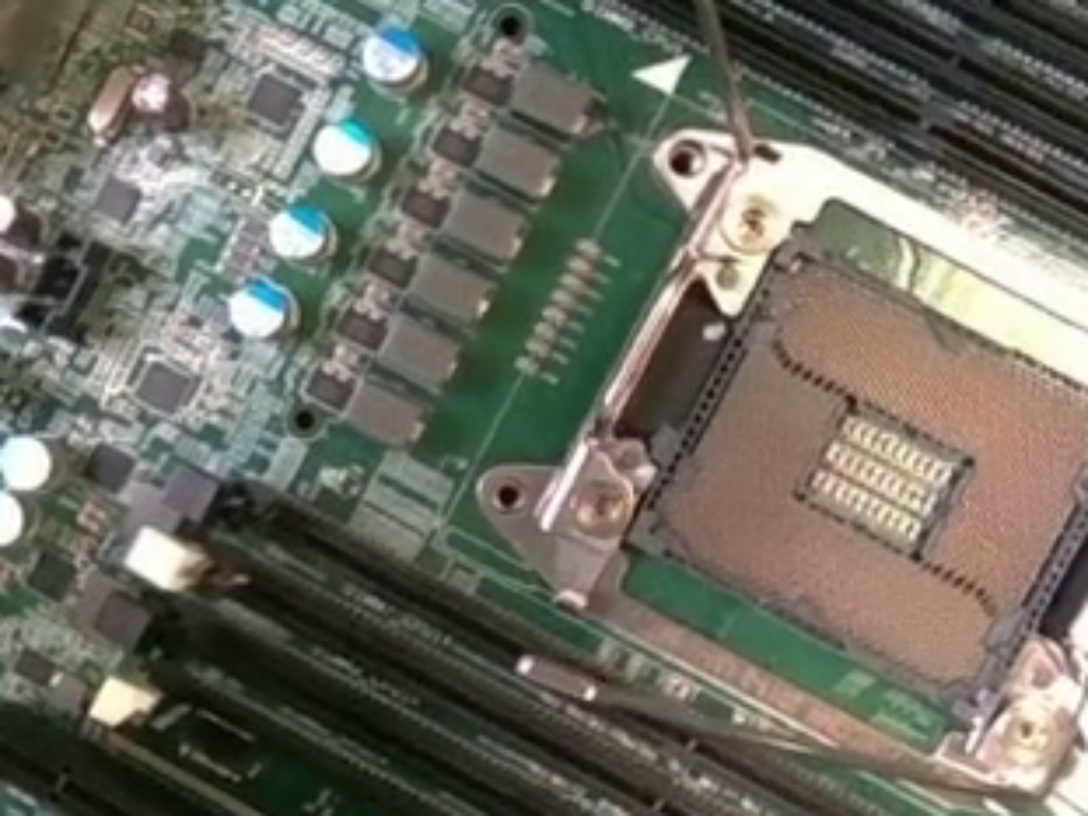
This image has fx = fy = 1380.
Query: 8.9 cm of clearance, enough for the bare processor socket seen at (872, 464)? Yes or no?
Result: yes
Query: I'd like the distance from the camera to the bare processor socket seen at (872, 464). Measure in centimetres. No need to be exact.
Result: about 20 cm
